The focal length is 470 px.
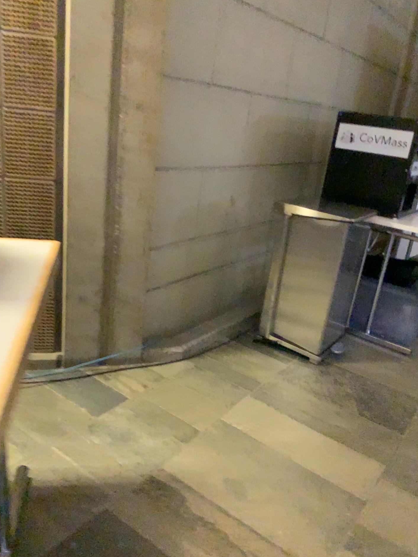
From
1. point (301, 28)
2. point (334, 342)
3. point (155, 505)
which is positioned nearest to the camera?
point (155, 505)

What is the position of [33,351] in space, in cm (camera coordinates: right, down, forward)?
(-77, 32, 205)

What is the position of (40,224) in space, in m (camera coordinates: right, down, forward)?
(-0.67, -0.21, 1.86)

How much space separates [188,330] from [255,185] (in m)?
1.03

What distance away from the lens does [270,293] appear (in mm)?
2471

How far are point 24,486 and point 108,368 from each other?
0.73 metres

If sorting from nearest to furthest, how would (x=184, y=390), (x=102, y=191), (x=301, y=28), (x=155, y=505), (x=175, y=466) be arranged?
(x=155, y=505), (x=175, y=466), (x=102, y=191), (x=184, y=390), (x=301, y=28)

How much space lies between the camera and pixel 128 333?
219cm

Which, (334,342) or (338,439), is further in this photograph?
(334,342)

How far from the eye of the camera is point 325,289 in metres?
2.28

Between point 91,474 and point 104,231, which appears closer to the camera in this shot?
point 91,474

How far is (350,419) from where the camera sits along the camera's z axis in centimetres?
196

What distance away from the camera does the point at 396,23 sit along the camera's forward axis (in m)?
4.14

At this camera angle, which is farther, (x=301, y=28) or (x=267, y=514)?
(x=301, y=28)

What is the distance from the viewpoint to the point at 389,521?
1.48 m

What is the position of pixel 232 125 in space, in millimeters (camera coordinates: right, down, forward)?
(129, -832, 2536)

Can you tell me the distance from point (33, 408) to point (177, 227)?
44.0 inches

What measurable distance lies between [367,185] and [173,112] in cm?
114

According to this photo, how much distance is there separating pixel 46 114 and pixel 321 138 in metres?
2.29

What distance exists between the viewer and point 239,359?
92.0 inches

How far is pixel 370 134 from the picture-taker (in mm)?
2491

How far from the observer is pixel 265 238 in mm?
3140

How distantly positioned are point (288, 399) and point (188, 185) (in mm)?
1156
